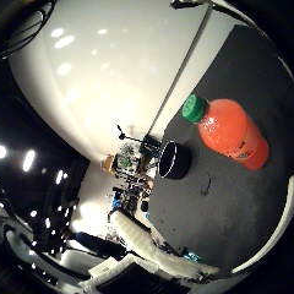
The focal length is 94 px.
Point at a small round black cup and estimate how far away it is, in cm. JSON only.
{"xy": [174, 161], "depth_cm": 39.0}
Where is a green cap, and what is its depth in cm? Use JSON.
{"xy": [194, 108], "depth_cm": 8.7}
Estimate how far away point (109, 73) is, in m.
0.65
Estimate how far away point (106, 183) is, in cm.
641.4
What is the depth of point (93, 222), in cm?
510.2
